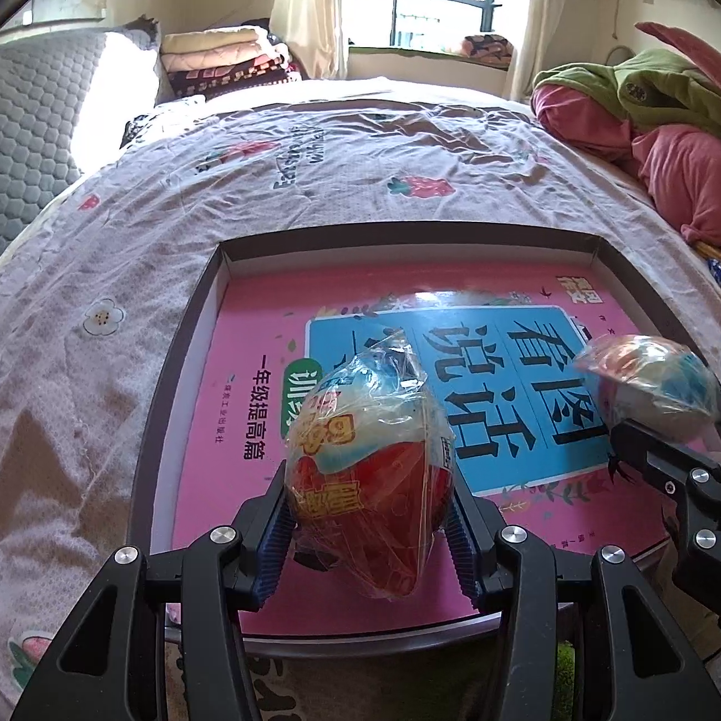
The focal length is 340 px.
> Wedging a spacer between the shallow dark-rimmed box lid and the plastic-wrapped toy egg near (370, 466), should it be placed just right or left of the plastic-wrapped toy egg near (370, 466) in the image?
left
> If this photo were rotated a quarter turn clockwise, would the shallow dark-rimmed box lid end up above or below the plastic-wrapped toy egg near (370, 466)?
above
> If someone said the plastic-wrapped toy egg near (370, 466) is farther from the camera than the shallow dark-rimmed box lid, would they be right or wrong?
wrong
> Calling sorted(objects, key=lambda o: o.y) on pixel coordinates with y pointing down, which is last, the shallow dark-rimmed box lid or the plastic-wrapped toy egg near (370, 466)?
the plastic-wrapped toy egg
